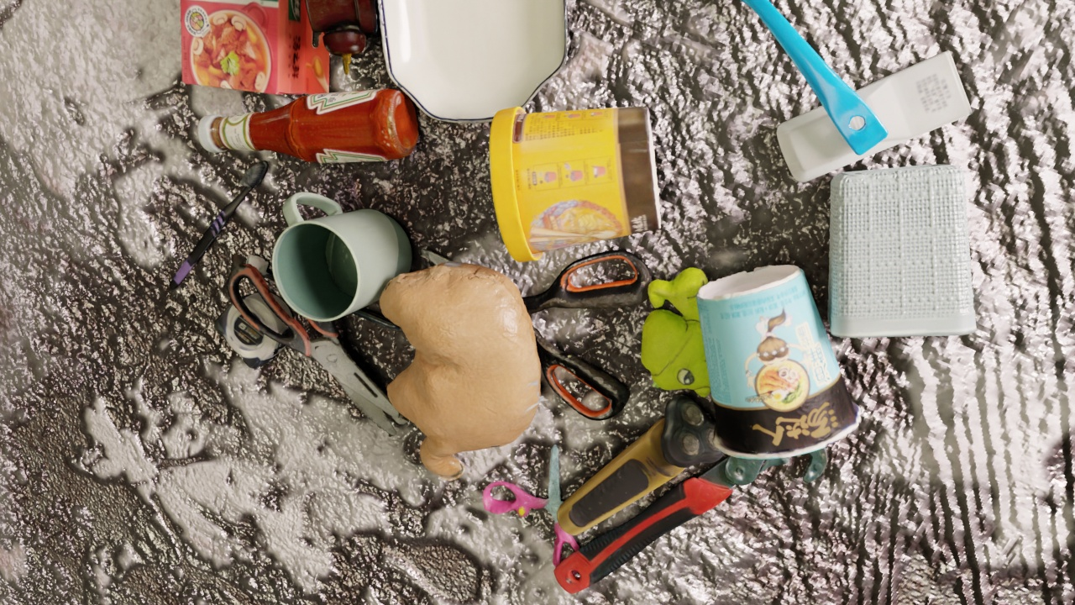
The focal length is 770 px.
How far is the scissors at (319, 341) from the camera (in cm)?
72.4
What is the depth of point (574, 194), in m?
0.534
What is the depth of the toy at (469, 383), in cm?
67.0
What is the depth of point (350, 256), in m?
0.629
